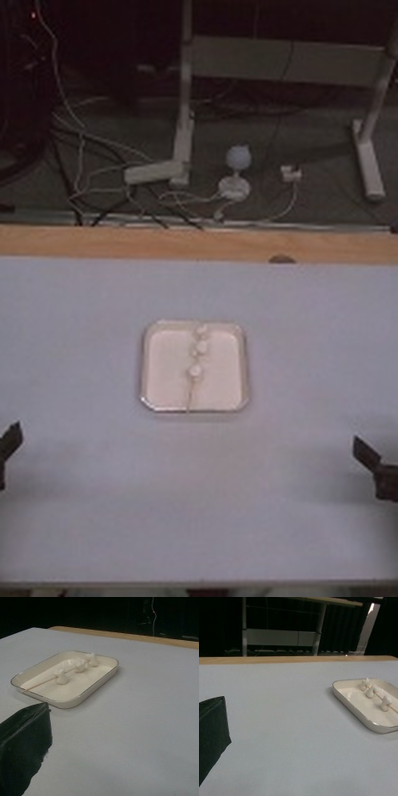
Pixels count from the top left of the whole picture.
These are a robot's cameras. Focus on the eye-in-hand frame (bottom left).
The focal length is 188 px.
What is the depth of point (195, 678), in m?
0.313
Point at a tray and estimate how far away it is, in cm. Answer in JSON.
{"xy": [100, 681], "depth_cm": 29.7}
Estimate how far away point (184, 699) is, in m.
0.270
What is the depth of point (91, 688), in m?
0.281
